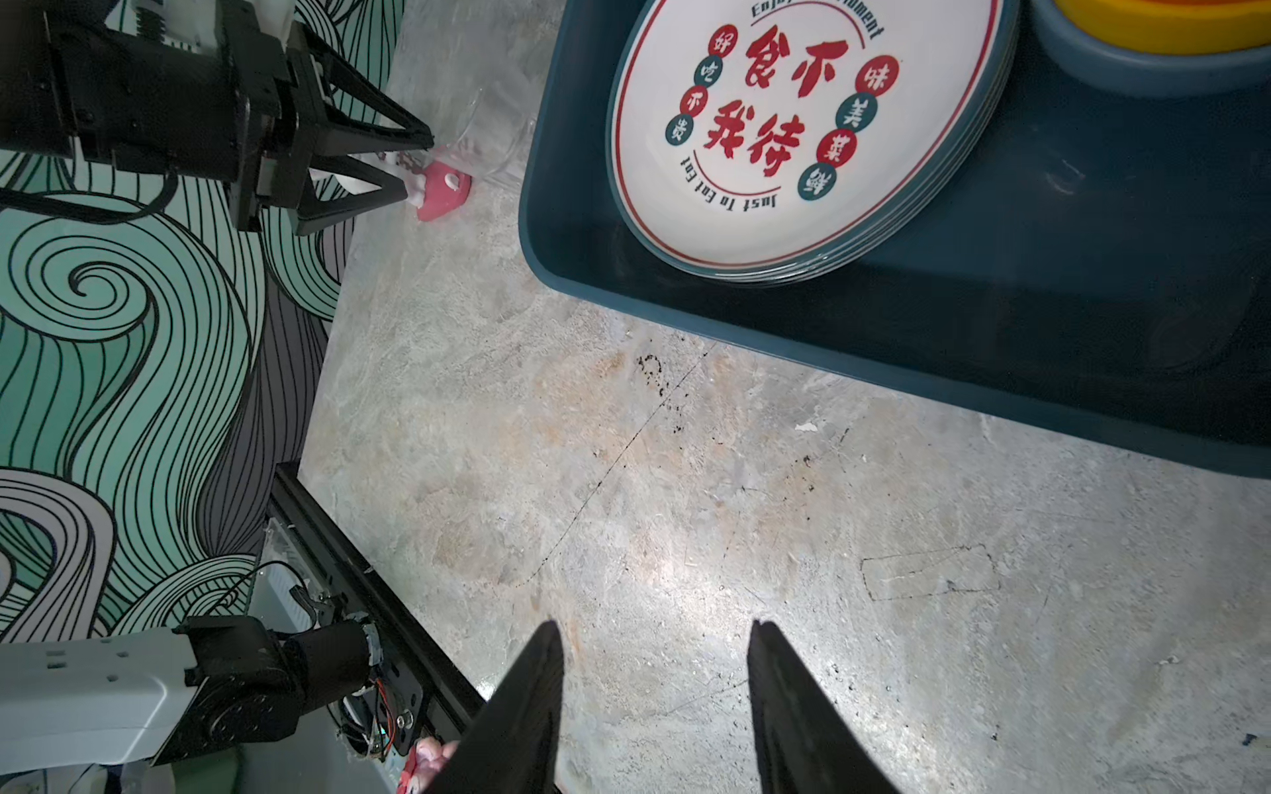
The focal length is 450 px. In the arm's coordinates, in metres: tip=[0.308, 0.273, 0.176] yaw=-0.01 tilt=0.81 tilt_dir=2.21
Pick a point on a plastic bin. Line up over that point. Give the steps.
Plastic bin: pixel (1066, 302)
Spot straight below the gripper: (819, 535)
Gap right in the image ≈ 0.107 m
Gap up in the image ≈ 0.097 m
Image right, in the arm's axes = (cos(yaw), sin(yaw)) = (cos(-0.01), sin(-0.01)) = (1.000, -0.010)
Image up, in the arm's axes = (-sin(yaw), cos(yaw)) = (0.010, 1.000)
Move = gap right × image right + gap up × image up = 0.107 × (1.000, -0.010) + 0.097 × (0.010, 1.000) = (0.108, 0.096) m
Goal = tip + move = (0.308, 0.273) + (0.108, 0.096) = (0.416, 0.369) m
Distance to move = √(0.108² + 0.096²) = 0.144 m
Already lined up (within 0.02 m)? 0.144 ≥ 0.02, so no
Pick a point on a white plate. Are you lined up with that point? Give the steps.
White plate: pixel (721, 61)
Spot straight below the gripper: (819, 535)
Gap right in the image ≈ -0.030 m
Gap up in the image ≈ 0.249 m
Image right, in the arm's axes = (cos(yaw), sin(yaw)) = (cos(-0.01), sin(-0.01)) = (1.000, -0.010)
Image up, in the arm's axes = (-sin(yaw), cos(yaw)) = (0.010, 1.000)
Move = gap right × image right + gap up × image up = -0.030 × (1.000, -0.010) + 0.249 × (0.010, 1.000) = (-0.028, 0.249) m
Goal = tip + move = (0.308, 0.273) + (-0.028, 0.249) = (0.280, 0.522) m
Distance to move = √((-0.028)² + 0.249²) = 0.251 m
Lined up (within 0.02 m)? 0.251 ≥ 0.02, so no
